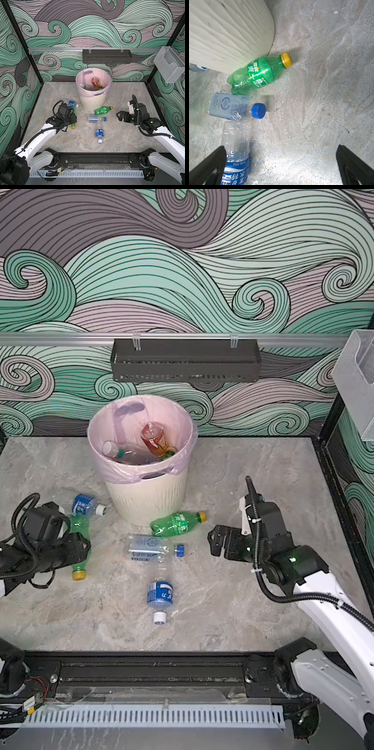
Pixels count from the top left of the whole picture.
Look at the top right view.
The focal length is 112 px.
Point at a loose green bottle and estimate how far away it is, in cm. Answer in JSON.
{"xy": [258, 73], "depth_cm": 23.4}
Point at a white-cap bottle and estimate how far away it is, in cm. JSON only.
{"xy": [235, 145], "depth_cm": 23.0}
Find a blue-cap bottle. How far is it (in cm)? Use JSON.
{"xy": [231, 106], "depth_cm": 25.1}
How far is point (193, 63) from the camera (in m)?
0.233
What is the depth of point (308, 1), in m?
0.285
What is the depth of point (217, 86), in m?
0.367
